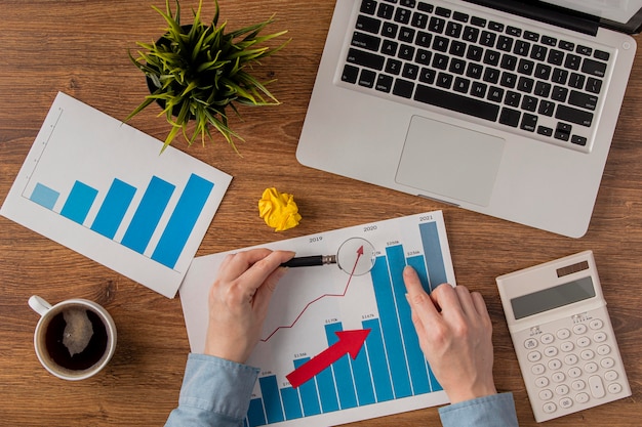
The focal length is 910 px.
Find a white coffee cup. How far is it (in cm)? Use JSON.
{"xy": [73, 337], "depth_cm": 97.7}
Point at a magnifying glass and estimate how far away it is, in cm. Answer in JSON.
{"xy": [344, 258], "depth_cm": 99.5}
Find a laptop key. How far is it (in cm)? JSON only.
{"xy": [456, 102], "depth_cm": 97.4}
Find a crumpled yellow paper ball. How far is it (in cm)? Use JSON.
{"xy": [278, 210], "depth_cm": 97.4}
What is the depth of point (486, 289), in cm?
99.6
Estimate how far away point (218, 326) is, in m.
0.979
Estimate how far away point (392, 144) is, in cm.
97.9
